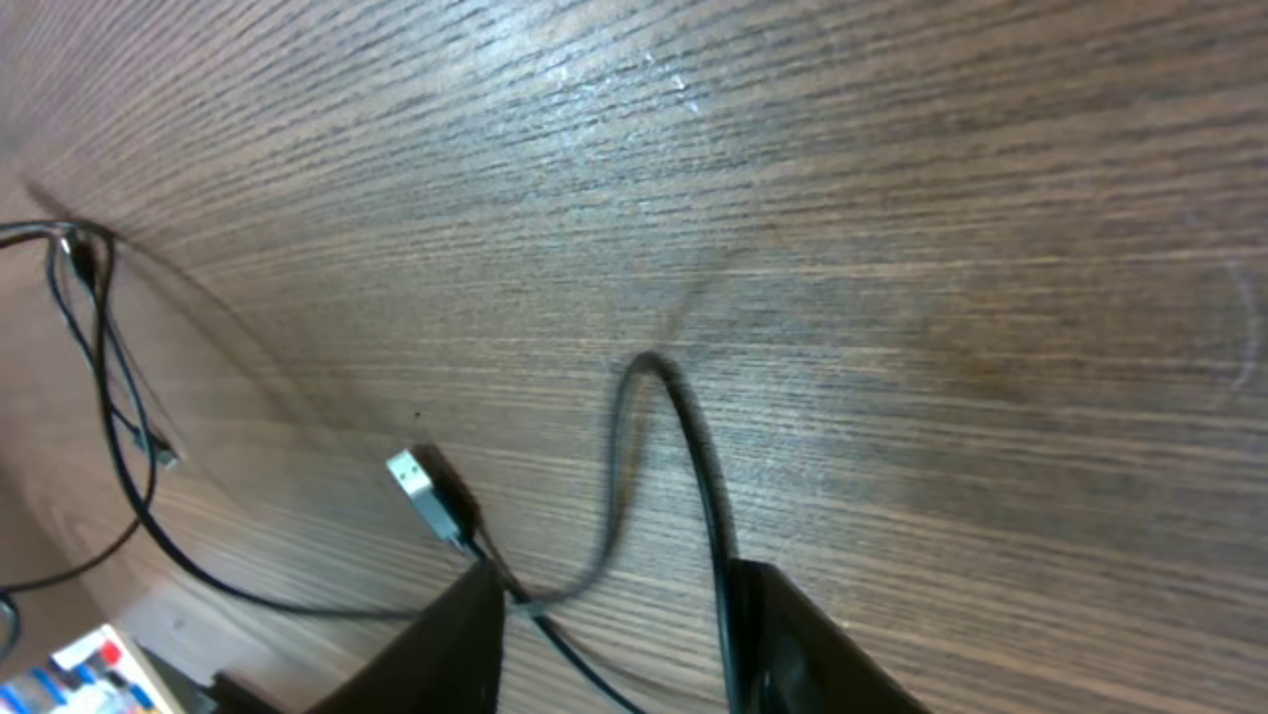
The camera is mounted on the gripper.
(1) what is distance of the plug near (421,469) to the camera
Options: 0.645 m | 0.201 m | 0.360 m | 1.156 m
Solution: 0.201 m
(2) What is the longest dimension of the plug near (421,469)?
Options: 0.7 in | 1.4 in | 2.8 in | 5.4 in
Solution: 1.4 in
